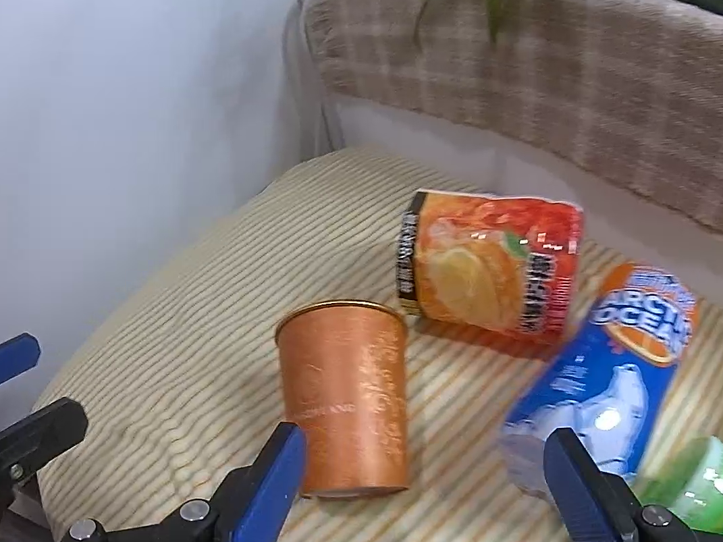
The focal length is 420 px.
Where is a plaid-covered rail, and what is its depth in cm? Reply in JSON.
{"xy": [655, 100], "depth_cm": 19.3}
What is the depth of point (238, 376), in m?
0.248
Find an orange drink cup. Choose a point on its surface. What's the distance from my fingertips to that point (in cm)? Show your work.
Where the fingertips would meet: at (424, 432), depth ≈ 12.9 cm
Orange drink cup: at (489, 272), depth ≈ 20.3 cm
Ahead = object depth − fingertip depth = 20.3 − 12.9 = 7.4 cm
Right of the fingertips ≈ 3.3 cm
Down from the fingertips ≈ -5.9 cm
Distance = √(ahead² + right² + down²) = √(7.4² + 3.3² + (-5.9)²) = 10.0 cm
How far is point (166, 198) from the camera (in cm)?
35.5
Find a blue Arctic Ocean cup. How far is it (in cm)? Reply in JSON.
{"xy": [601, 383], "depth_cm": 15.7}
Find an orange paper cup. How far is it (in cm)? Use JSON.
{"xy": [347, 397], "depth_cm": 17.2}
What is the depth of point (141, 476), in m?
0.204
